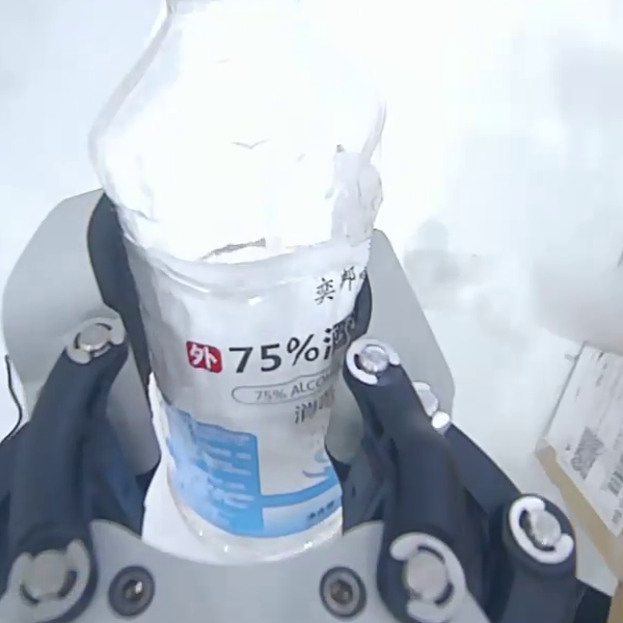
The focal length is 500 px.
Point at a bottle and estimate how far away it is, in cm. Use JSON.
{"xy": [235, 146], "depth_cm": 8.4}
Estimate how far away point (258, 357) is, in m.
0.10
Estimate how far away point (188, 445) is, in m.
0.12
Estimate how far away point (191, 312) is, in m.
0.10
